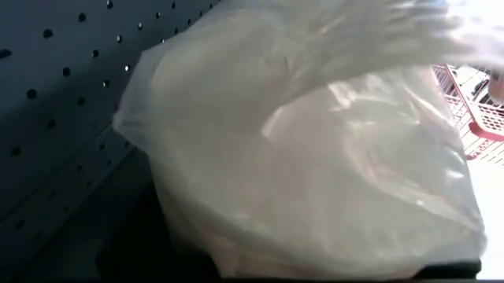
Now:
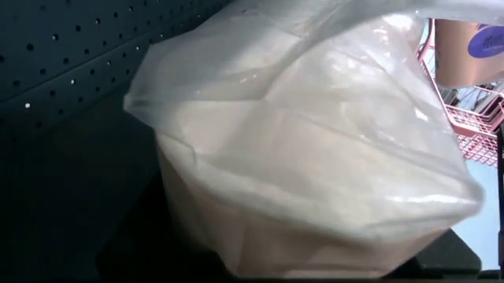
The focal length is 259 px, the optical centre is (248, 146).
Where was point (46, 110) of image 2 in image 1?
[42, 217]
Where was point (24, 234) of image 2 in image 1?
out of view
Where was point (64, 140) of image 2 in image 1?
[71, 249]
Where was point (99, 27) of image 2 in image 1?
[105, 90]
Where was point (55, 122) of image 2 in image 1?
[55, 224]
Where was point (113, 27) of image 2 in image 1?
[121, 83]
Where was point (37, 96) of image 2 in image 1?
[28, 205]
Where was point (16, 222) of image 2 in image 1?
out of view
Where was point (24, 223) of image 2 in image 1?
out of view
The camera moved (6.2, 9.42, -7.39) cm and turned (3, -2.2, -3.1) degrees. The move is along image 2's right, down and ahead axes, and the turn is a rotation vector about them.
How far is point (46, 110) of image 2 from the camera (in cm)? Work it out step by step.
Match in image 1: (42, 217)
Lens distortion: small
Without the rotation = (42, 217) rotated by (-3, 2.2, 3.1) degrees = (51, 219)
Parallax in y = 219 - 110 = 109 px
Pixels from centre = 219 - 146 = 73 px
Depth = (focal length * move down - pixels from centre * move ahead) / parallax = (259 * 9.42 - 73 * (-7.39)) / 109 = (2439.78 - (-539.47)) / 109 = 2979.25 / 109 = 27.3 cm
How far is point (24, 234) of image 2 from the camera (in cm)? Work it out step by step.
Match in image 1: out of view, so can't triangulate
Estimated depth ~ 22.0 cm
